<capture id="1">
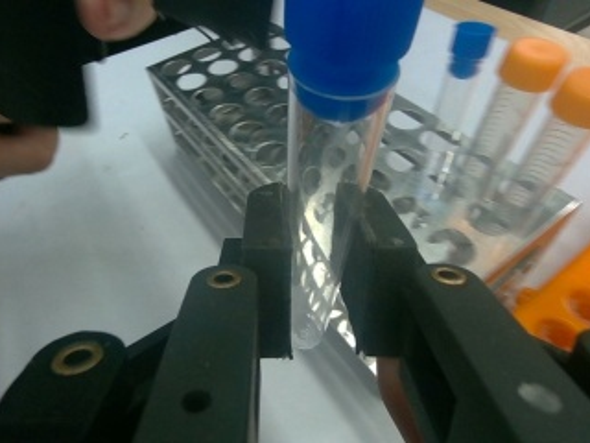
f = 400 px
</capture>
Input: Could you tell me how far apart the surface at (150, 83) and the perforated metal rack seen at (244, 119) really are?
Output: 21.8 centimetres
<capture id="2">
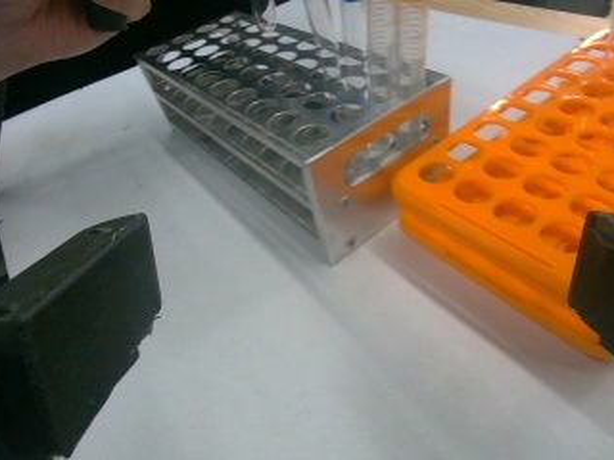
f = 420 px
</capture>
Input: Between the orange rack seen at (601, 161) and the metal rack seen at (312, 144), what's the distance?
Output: 13.7 centimetres
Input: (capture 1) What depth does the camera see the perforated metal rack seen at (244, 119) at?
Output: 22.2 centimetres
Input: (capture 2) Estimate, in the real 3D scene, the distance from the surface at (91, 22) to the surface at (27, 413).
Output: 30.3 centimetres
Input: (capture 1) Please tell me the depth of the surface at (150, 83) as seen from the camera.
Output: 38.9 centimetres
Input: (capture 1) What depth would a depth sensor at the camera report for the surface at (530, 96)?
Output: 14.9 centimetres
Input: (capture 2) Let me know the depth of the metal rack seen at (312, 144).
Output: 20.3 centimetres
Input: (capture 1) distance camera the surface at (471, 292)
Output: 6.9 centimetres
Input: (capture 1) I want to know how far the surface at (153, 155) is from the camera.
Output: 32.0 centimetres
